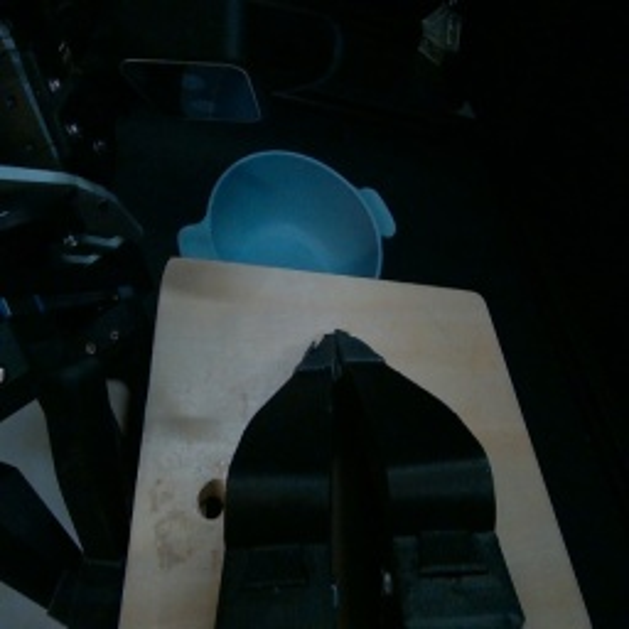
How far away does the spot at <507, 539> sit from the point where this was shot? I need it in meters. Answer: Roughly 0.136 m
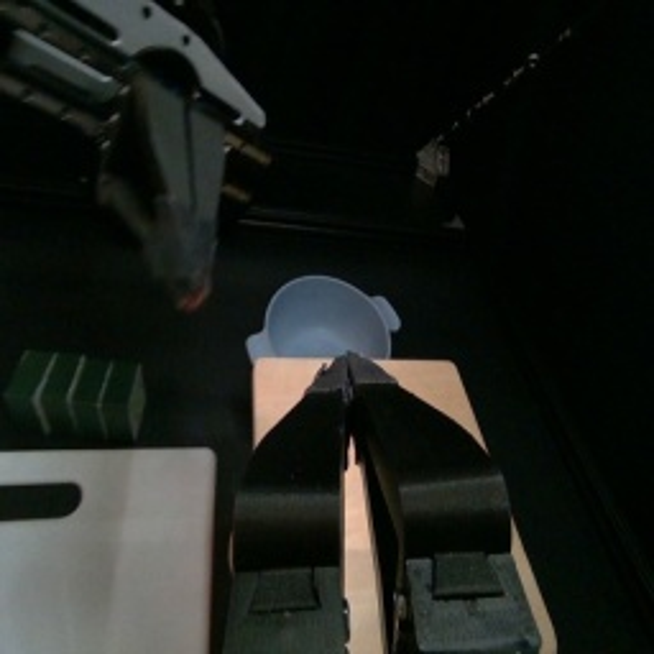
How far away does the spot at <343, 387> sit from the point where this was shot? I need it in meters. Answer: Roughly 0.111 m
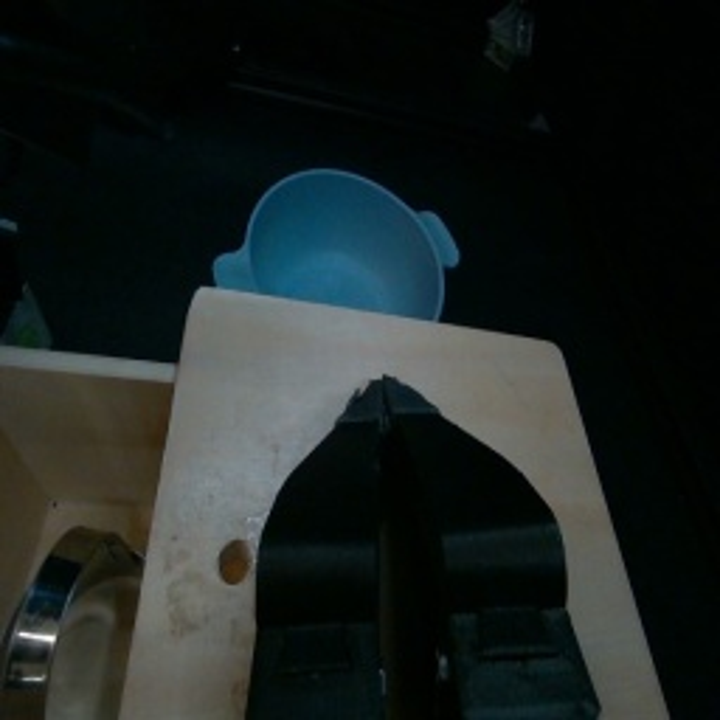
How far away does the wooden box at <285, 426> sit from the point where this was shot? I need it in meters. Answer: Roughly 0.146 m
